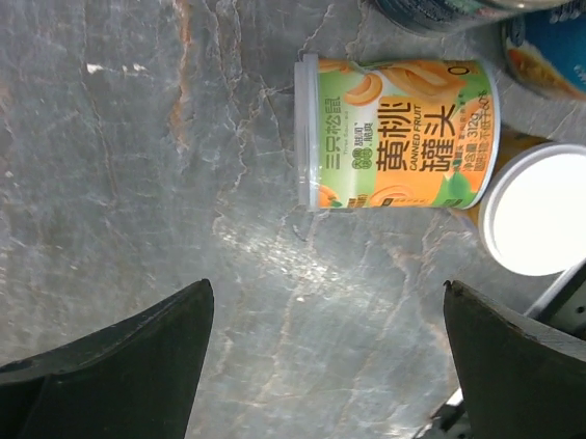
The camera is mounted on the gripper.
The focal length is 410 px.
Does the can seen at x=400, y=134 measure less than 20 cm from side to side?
yep
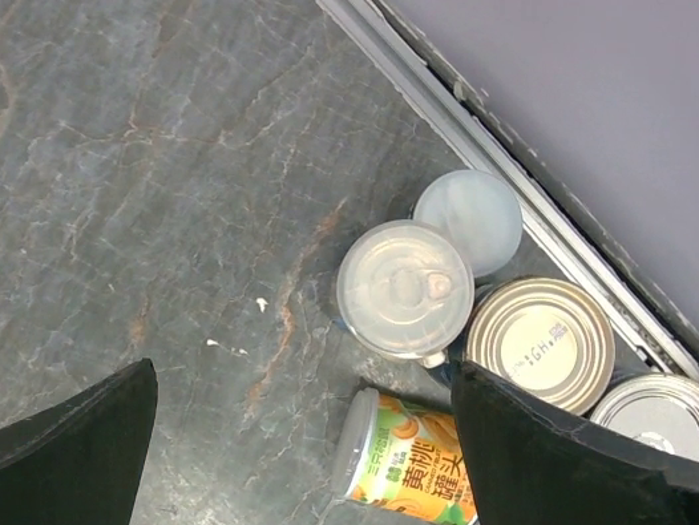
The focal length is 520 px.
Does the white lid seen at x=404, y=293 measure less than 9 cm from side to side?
yep
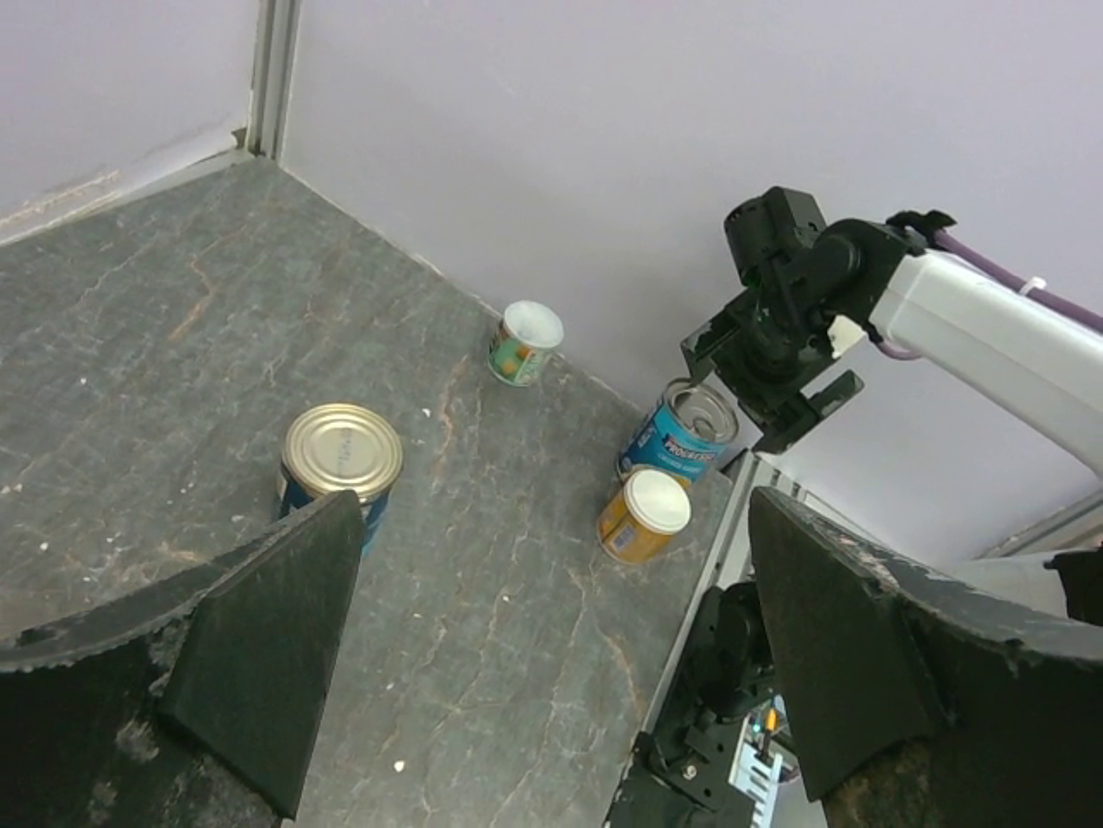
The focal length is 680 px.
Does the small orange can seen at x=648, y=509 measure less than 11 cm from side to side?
yep
